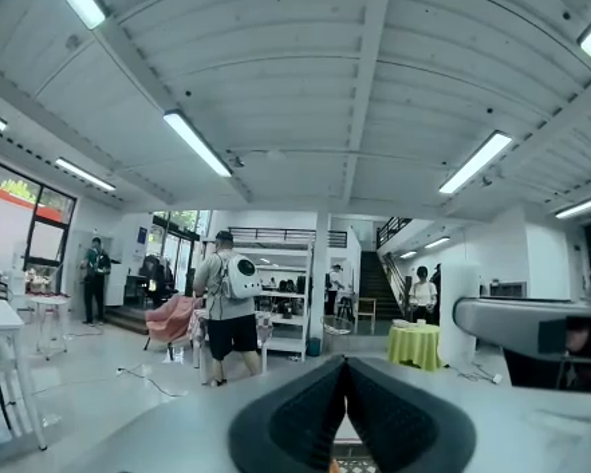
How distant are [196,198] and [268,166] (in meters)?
2.00

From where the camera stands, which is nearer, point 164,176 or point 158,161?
point 158,161

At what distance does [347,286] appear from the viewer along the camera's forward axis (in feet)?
14.10

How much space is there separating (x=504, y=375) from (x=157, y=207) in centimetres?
676.2

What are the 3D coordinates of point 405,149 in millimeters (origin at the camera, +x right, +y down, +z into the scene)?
(1300, -1108, 2159)

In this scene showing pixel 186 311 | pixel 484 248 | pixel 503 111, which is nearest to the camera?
pixel 503 111

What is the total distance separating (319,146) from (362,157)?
0.58 metres

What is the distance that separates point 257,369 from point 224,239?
1387 millimetres

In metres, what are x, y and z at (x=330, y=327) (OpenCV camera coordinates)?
(0.535, 1.495, 3.064)

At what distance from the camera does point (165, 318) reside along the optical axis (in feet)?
8.94

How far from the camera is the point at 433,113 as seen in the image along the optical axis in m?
1.55

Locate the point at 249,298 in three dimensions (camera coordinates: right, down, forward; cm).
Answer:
(-45.4, 59.0, 192.3)

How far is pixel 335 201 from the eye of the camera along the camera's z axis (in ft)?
12.15

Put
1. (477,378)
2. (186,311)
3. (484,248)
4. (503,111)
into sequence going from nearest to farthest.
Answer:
(503,111) → (477,378) → (186,311) → (484,248)

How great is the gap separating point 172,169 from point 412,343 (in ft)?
13.82

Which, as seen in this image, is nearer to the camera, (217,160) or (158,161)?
(217,160)

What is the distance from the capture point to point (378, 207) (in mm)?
3542

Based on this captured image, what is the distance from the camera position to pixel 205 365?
1.94 meters

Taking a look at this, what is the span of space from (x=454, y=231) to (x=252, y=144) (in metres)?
4.82

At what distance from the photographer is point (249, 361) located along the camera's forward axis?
1870 mm

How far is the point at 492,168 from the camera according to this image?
185.9 centimetres

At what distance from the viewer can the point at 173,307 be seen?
116.97 inches

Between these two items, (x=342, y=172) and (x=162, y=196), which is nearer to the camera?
(x=342, y=172)
